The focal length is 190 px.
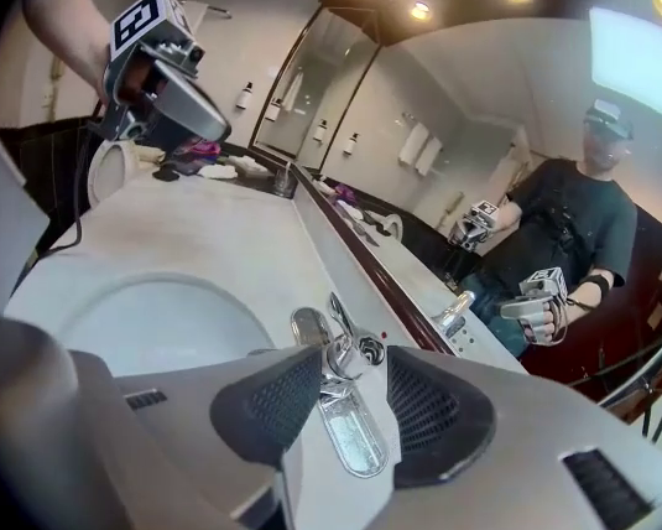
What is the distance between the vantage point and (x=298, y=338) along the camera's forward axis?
29.0 centimetres

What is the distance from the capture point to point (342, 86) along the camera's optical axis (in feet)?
3.14

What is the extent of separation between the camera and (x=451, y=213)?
145.3 cm

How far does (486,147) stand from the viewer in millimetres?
1129

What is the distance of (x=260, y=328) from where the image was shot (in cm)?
28.2

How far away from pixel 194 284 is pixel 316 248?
32.6 cm

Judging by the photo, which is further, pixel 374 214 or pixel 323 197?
pixel 374 214

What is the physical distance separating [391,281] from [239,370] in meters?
0.26

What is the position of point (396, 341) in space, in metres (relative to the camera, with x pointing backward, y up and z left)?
(-0.264, -0.117, -0.097)

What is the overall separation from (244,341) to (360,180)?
58.26 inches

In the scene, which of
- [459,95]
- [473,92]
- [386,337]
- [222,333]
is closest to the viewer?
[222,333]

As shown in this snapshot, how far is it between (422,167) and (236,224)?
5.282 feet

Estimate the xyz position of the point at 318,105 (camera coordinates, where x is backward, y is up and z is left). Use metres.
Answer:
(-1.032, 1.073, 0.117)

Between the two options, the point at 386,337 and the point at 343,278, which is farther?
the point at 343,278

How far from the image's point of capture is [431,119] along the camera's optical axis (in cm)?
119.7

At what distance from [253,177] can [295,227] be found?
0.48m

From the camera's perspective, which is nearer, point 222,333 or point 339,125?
point 222,333

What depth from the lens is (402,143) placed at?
1290 millimetres

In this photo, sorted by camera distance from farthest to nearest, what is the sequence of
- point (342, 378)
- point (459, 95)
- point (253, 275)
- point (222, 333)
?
point (459, 95), point (253, 275), point (222, 333), point (342, 378)

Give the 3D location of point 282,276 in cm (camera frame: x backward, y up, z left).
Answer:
(-40.0, -2.6, 10.3)

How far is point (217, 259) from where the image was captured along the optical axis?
35.9 centimetres

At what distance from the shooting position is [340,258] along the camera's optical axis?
0.42 m

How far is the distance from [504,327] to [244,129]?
167.1cm
